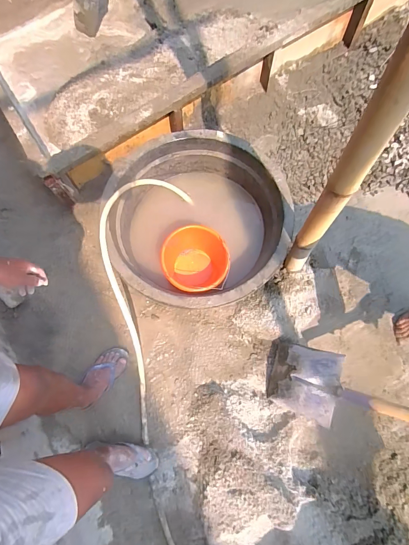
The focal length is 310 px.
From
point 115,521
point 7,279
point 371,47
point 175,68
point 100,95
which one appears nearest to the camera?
point 7,279

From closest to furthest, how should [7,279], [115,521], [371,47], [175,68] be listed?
[7,279] < [115,521] < [175,68] < [371,47]

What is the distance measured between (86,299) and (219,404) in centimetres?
69.5

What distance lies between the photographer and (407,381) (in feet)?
3.986

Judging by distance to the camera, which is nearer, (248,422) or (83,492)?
(83,492)

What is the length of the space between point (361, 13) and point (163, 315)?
1478 mm

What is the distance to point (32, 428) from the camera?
3.560 ft

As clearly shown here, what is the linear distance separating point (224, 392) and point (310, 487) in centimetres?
38.9

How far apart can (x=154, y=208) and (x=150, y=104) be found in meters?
0.407

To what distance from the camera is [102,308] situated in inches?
51.82

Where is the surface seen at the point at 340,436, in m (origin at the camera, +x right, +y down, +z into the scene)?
(0.476, 0.588, 1.147)

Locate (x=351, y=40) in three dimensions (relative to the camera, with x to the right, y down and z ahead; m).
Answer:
(0.642, -1.027, 1.456)

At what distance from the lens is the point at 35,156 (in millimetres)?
1098

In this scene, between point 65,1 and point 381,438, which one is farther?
point 65,1

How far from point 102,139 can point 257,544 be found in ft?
4.862

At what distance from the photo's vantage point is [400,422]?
1162 mm

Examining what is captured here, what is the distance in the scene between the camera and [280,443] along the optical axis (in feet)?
3.534

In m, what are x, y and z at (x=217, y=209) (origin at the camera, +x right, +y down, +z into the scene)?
(0.045, -0.268, 1.365)

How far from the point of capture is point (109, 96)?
121.4 centimetres

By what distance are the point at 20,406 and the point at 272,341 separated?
2.934 ft

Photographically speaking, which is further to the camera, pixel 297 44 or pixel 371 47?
pixel 371 47

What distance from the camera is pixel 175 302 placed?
1.038 metres

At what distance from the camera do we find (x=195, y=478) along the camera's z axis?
110.5 cm
